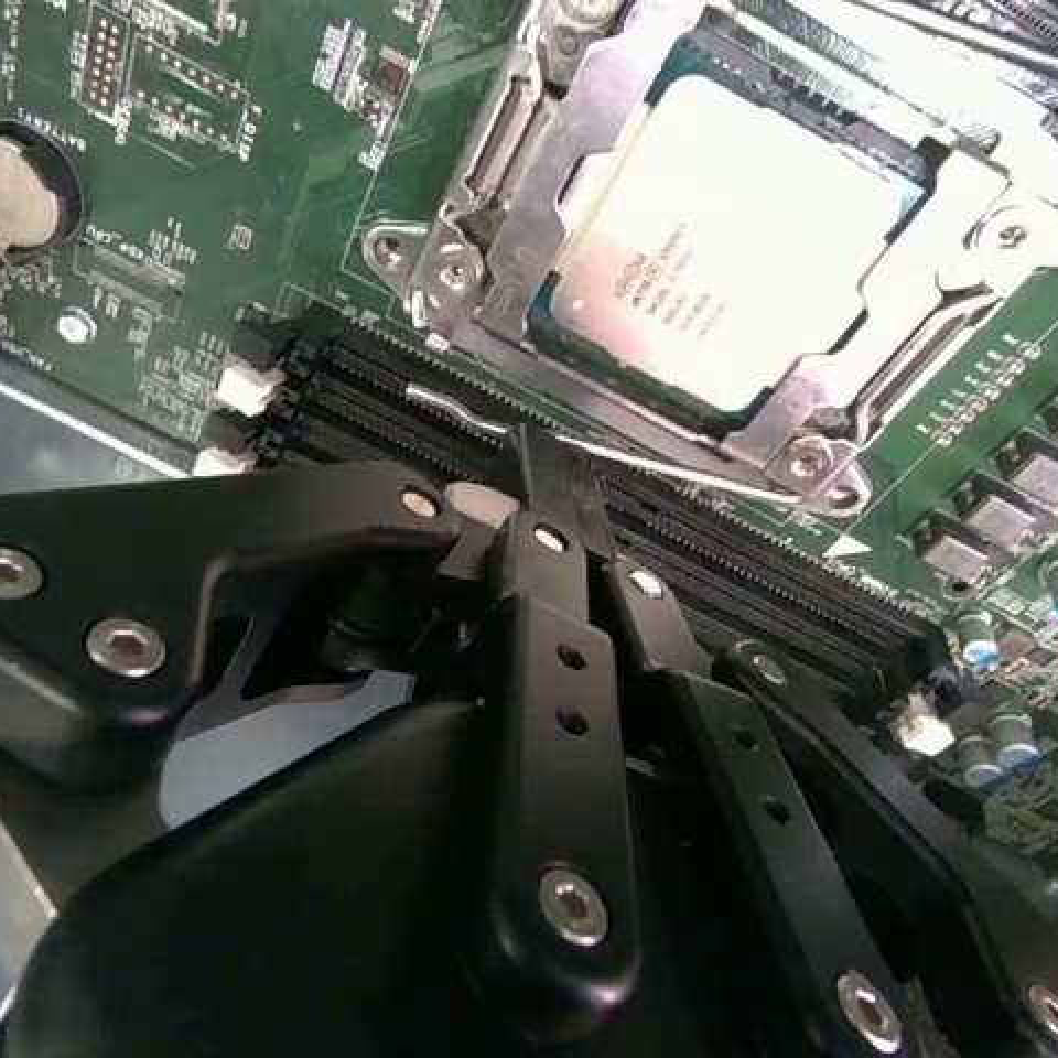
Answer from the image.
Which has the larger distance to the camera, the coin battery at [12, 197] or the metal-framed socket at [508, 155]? Probably the coin battery.
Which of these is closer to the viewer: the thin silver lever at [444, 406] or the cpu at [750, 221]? The cpu.
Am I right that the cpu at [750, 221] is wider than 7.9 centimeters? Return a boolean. false
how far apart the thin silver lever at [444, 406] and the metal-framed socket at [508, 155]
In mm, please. The distance is about 50 millimeters.
